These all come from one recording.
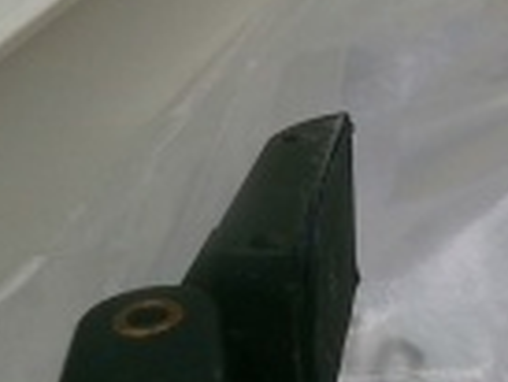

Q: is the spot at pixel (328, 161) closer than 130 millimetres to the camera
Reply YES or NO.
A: YES
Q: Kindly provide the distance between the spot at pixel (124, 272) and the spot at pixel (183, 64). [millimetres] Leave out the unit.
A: 56
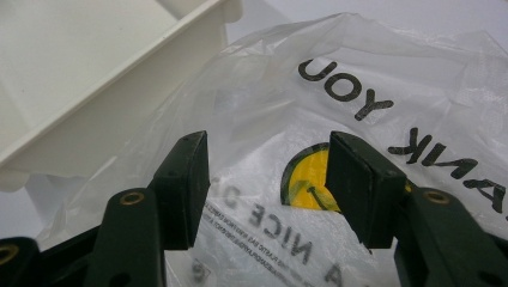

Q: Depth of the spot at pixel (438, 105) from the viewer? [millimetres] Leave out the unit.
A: 184
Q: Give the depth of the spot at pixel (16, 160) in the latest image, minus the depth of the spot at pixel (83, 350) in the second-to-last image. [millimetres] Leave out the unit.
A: 66
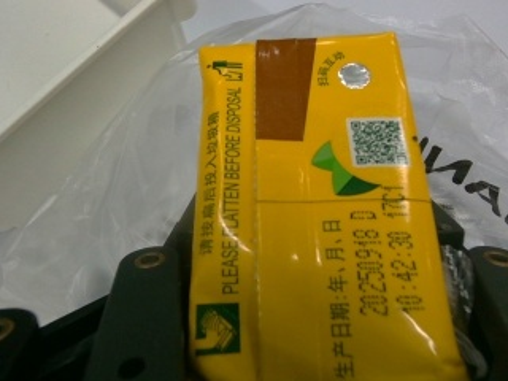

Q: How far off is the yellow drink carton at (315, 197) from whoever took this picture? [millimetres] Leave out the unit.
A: 70
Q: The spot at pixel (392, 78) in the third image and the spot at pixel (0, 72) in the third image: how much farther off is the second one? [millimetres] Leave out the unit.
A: 202
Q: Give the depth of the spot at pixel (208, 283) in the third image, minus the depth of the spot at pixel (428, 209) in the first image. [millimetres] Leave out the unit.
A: -129
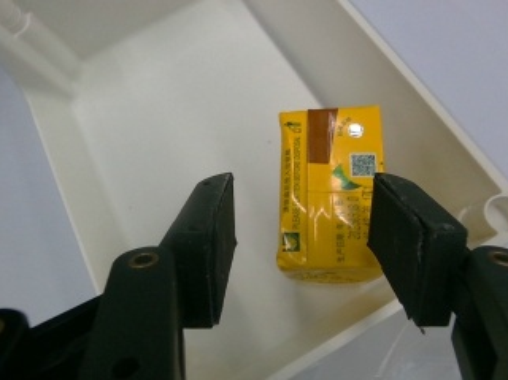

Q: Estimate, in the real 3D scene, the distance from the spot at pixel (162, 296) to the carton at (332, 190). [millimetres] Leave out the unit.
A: 80
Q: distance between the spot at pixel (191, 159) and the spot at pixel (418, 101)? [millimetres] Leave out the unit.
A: 160
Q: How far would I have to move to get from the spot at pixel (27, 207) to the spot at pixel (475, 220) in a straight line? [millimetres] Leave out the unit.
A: 298
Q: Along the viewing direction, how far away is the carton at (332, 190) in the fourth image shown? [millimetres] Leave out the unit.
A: 125
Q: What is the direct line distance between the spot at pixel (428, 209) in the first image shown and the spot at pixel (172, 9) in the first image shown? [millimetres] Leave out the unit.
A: 76
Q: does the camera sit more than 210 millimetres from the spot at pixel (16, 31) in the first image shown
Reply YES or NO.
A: NO
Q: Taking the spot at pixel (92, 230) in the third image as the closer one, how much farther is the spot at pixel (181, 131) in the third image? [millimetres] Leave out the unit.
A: 35
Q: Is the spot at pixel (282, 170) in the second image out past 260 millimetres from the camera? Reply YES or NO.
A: NO
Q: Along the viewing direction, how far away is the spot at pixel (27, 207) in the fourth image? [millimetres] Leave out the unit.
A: 274
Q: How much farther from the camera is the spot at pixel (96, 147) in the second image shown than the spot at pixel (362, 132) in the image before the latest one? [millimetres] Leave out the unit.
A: 107
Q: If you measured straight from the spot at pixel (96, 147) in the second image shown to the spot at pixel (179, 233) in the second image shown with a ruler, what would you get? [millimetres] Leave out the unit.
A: 138
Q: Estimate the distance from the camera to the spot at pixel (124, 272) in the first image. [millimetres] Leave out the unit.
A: 172
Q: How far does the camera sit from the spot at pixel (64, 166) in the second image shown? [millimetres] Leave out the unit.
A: 174
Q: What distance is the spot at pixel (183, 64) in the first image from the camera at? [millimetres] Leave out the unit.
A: 202
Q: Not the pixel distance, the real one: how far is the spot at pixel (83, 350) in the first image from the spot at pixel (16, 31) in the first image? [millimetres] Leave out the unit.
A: 101
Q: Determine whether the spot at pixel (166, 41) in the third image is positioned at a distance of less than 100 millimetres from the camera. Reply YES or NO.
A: NO
